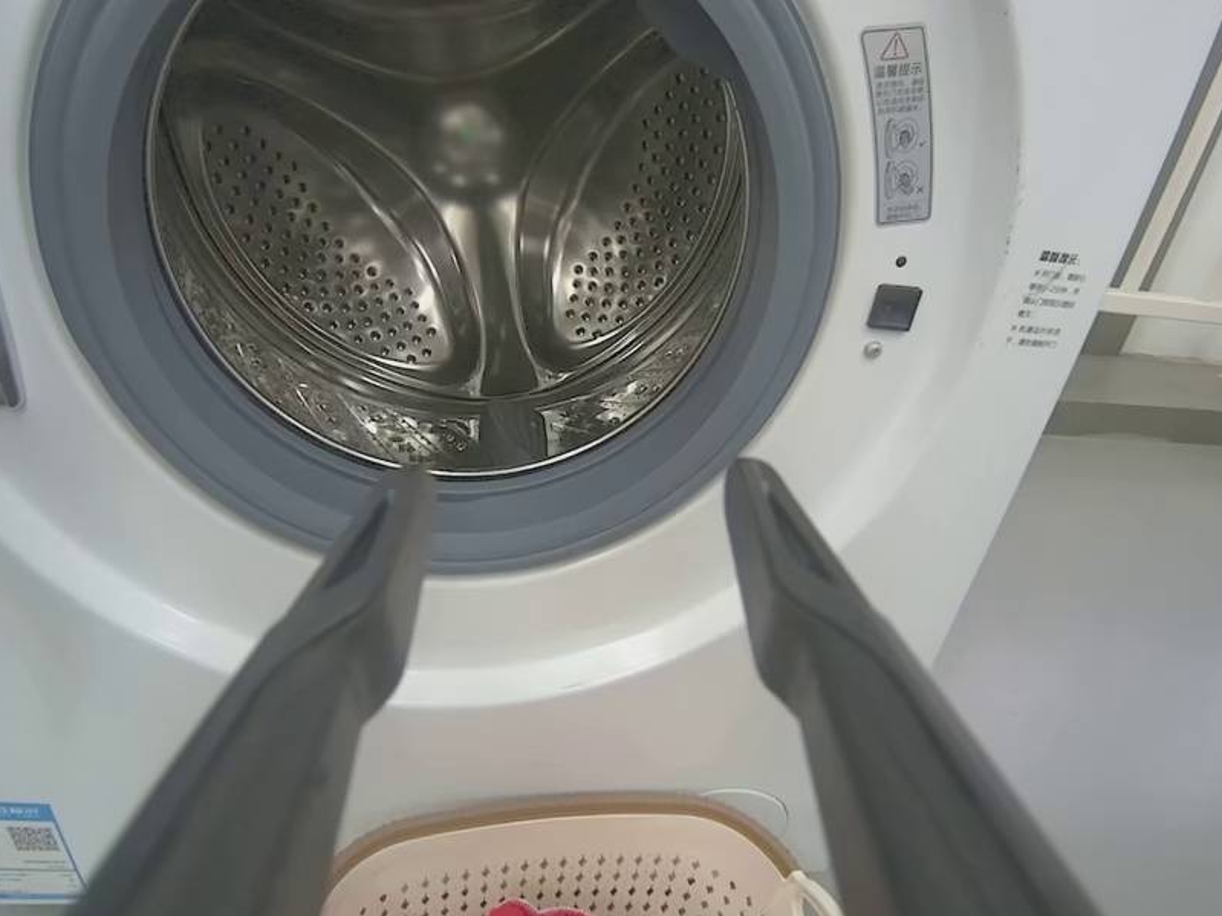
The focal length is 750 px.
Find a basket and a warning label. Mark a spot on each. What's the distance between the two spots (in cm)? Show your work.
Basket: at (663, 863), depth ~ 45.4 cm
Warning label: at (893, 45), depth ~ 28.7 cm
Offset in the image plane ~ 43.9 cm
Depth offset = 45.4 - 28.7 = 16.7 cm
Total distance = sqrt(offset in the image plane**2 + depth offset**2) = sqrt(43.9**2 + 16.7**2) = 47.0 cm
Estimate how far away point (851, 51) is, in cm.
28.7
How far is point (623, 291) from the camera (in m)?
0.639
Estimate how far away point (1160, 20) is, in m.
0.279
